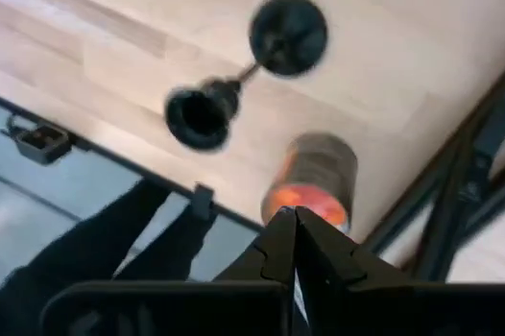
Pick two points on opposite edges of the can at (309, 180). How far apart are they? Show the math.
Physical size ≈ 7.2 cm
Edges: (276, 176), (354, 186)
Size in the image = √((354 - 276)² + (186 - 176)²) = 79 px
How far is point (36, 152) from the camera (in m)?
0.407
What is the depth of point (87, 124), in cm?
42.8
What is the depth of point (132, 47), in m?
0.338
